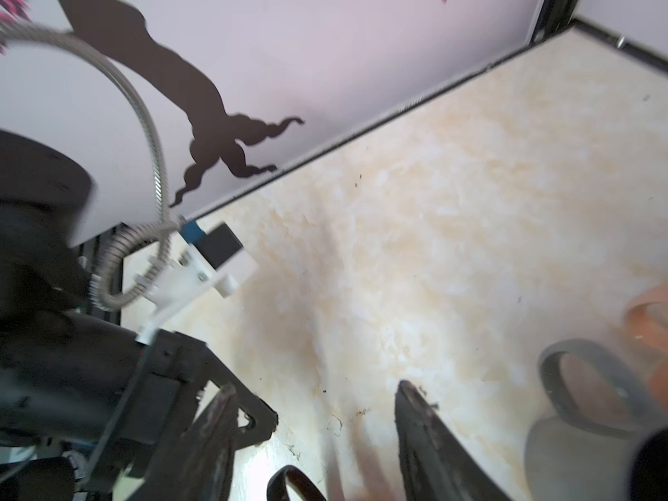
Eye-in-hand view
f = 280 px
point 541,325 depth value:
256 millimeters
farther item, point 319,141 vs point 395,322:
Point 319,141
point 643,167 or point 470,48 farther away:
Point 470,48
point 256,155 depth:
431 millimeters
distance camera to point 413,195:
336 millimeters
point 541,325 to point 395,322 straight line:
120 millimeters
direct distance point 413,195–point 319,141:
201 millimeters
